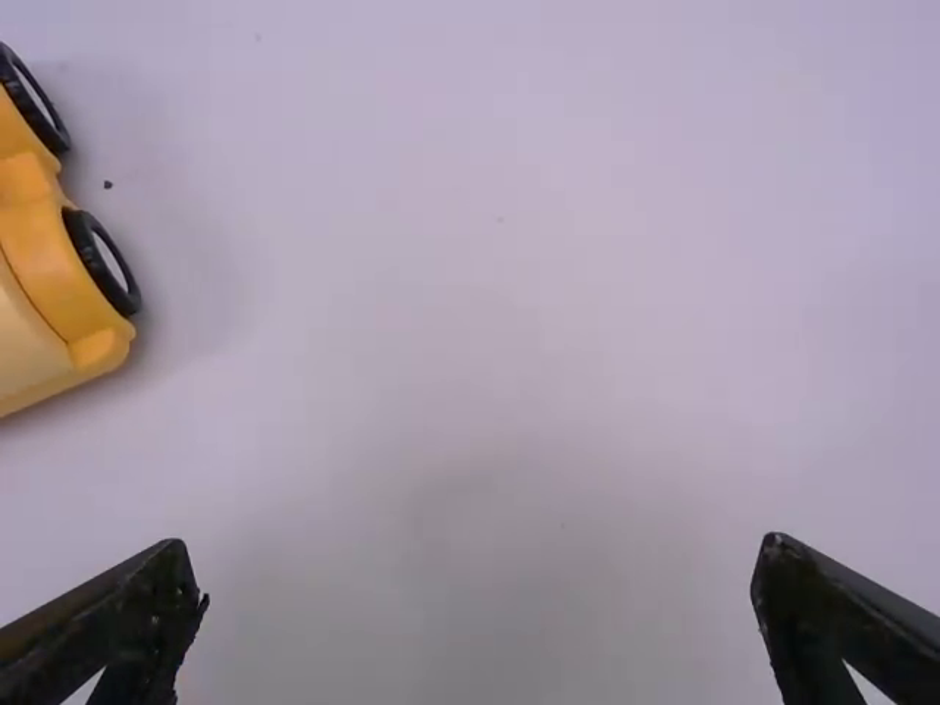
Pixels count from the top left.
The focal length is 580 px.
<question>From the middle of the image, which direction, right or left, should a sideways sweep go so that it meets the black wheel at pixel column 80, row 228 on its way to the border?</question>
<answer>left</answer>
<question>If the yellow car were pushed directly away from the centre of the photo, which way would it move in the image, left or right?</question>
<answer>left</answer>
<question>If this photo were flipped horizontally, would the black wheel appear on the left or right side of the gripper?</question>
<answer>right</answer>
